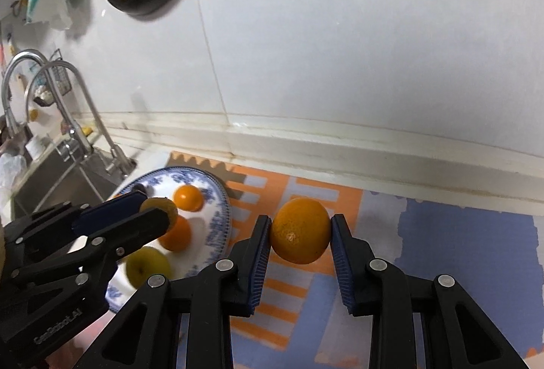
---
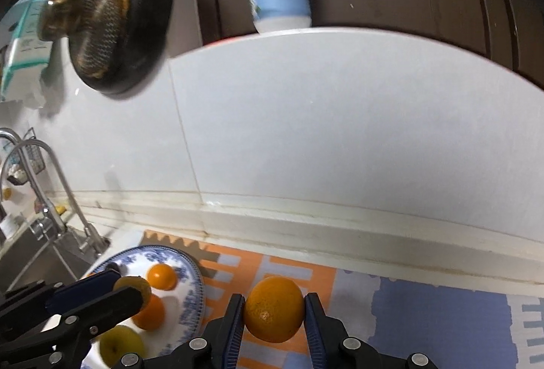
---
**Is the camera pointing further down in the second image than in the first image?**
no

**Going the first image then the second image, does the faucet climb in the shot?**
no

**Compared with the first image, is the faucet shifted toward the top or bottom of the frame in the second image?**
bottom

